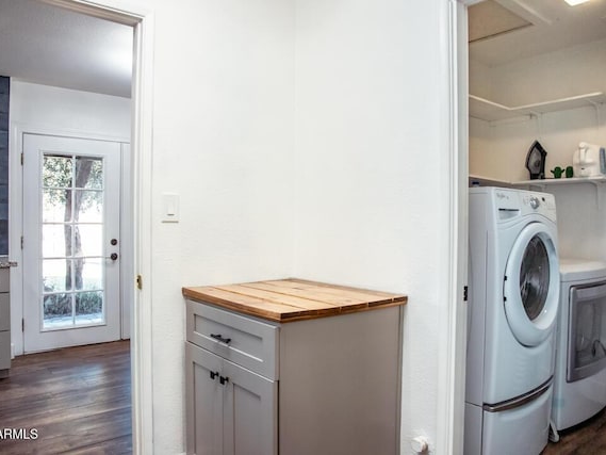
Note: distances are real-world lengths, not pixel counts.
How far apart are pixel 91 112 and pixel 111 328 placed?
2112mm

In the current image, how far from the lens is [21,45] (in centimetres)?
307

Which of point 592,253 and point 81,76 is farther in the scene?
point 81,76

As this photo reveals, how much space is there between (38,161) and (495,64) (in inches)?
158

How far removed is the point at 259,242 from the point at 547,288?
1.52 meters

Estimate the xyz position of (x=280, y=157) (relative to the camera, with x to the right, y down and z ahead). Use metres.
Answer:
(-0.12, -0.36, 2.29)

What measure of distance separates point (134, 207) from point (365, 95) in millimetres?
1116

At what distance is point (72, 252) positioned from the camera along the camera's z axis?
418 cm

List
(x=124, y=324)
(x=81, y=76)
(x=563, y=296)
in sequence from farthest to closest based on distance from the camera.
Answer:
(x=124, y=324), (x=81, y=76), (x=563, y=296)

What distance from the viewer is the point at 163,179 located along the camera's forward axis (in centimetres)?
189

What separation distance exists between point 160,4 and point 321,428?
1811mm

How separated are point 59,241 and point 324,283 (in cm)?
309

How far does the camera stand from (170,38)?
192cm

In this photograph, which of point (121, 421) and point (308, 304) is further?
point (121, 421)

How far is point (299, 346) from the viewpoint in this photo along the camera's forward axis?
4.76 ft

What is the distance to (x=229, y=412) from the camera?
1634mm

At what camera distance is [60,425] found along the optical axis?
2.51 meters

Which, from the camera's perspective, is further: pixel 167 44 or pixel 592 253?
pixel 592 253

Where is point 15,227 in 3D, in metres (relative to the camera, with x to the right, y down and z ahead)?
(-2.52, 0.00, 3.87)

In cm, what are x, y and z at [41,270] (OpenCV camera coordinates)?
(-239, 39, 403)

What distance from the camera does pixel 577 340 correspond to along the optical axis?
2507 mm

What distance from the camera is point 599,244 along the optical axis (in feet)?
9.99

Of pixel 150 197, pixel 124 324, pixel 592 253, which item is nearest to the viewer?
pixel 150 197
